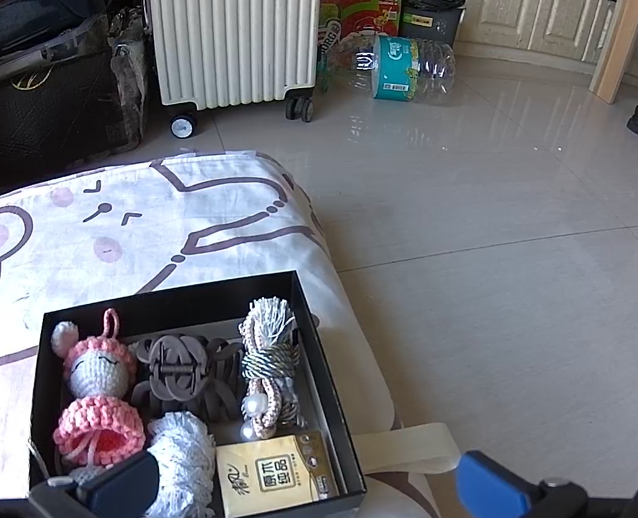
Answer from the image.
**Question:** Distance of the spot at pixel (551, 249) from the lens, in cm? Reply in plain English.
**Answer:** Maybe 77.5 centimetres.

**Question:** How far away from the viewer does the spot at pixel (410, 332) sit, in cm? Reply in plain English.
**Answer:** That's 61.5 centimetres.

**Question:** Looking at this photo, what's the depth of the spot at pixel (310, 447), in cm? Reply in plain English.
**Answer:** Roughly 28.0 centimetres from the viewpoint.

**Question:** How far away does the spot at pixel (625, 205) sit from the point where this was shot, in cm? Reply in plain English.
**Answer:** About 93.4 centimetres from the camera.

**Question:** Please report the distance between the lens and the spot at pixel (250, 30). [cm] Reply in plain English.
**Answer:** It's about 86.9 centimetres away.

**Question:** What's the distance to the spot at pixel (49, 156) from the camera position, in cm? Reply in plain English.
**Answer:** Somewhere near 82.1 centimetres.

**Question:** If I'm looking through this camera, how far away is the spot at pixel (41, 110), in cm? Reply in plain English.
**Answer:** Roughly 76.2 centimetres.

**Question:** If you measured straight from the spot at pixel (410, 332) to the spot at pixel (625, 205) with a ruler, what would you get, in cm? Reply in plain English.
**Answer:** 73.3 centimetres

